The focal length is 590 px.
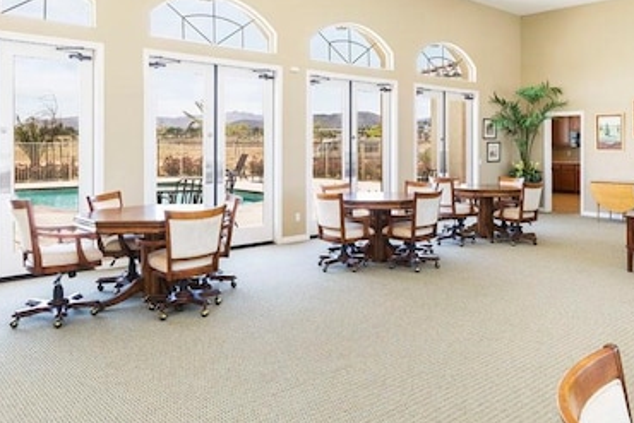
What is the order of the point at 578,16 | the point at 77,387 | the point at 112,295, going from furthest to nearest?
1. the point at 578,16
2. the point at 112,295
3. the point at 77,387

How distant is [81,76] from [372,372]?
502cm

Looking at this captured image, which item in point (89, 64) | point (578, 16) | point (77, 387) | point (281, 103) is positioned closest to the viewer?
point (77, 387)

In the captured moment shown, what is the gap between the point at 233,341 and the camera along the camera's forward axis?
444 cm

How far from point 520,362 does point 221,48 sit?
5697 millimetres

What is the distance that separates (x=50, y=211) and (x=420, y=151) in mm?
6134

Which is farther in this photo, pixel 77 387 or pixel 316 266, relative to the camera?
pixel 316 266

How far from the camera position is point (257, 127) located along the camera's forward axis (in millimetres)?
8410

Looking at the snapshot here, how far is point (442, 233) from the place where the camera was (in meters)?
8.85

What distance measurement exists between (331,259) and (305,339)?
2573 mm

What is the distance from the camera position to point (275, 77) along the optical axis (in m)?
8.37

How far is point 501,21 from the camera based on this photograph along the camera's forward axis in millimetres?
11655

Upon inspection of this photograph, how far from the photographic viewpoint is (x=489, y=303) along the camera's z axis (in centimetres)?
519

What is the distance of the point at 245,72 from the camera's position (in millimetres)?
8184

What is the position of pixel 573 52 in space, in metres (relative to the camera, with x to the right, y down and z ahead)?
(5.23, -3.25, 11.27)

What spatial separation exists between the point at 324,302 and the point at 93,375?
82.3 inches

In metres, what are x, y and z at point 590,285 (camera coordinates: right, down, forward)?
(2.79, 0.76, 5.74)

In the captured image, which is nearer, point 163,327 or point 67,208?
point 163,327

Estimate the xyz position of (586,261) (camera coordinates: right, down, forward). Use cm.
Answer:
(332, 62, 690)

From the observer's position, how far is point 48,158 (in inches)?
268

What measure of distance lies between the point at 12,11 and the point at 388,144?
5675 mm

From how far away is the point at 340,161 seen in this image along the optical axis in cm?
946

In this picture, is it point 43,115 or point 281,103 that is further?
point 281,103
